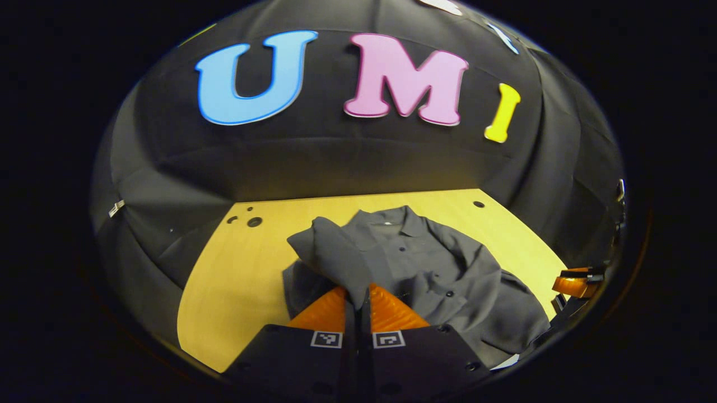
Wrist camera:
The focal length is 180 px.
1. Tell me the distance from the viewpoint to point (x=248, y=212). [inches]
21.3 inches
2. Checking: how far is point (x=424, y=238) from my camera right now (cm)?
44.9 centimeters
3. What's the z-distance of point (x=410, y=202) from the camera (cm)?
61.2 centimeters
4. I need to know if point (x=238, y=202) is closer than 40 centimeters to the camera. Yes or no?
No
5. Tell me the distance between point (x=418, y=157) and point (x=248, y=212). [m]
0.613 meters
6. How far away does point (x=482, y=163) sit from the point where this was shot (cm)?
58.0 centimeters
